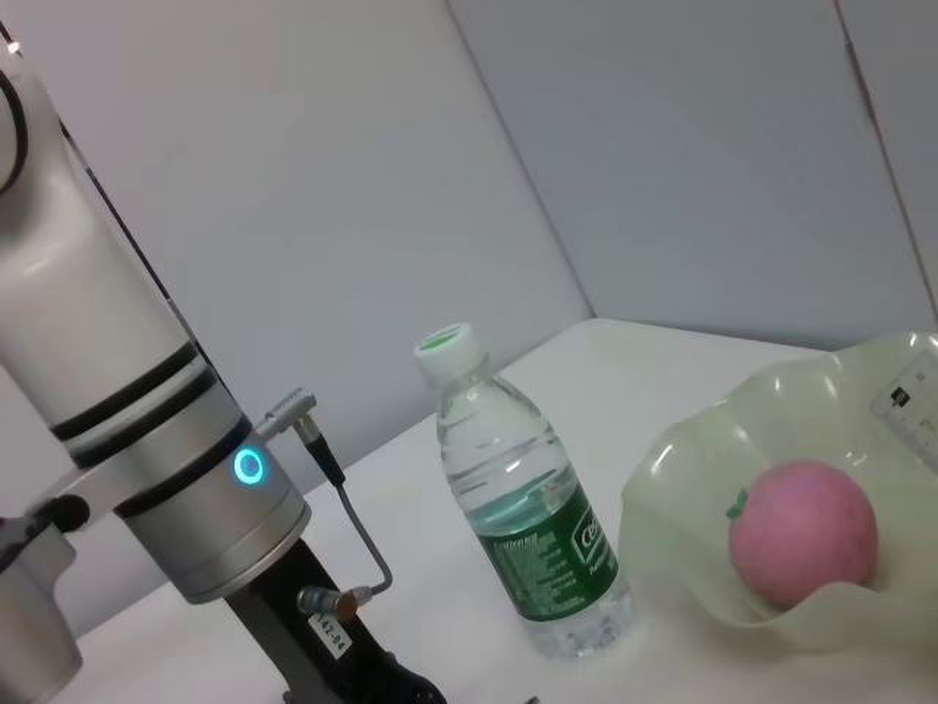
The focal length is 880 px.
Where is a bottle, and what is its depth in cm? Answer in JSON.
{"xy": [516, 487], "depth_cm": 42.3}
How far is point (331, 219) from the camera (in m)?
0.83
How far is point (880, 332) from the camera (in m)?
0.60
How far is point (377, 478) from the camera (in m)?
0.79
